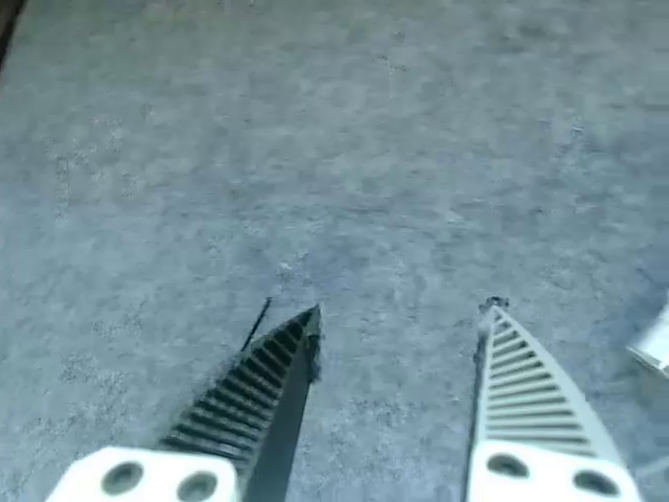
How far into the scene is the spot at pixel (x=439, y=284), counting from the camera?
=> approximately 219 mm
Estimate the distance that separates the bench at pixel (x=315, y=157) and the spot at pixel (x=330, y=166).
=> approximately 12 mm
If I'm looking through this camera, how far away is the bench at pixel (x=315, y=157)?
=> approximately 262 mm
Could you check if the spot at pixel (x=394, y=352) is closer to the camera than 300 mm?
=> yep
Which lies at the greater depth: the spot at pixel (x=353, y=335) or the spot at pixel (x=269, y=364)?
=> the spot at pixel (x=353, y=335)
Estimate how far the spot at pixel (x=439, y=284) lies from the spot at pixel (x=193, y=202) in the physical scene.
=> approximately 157 mm
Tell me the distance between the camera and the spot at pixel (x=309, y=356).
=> approximately 124 mm
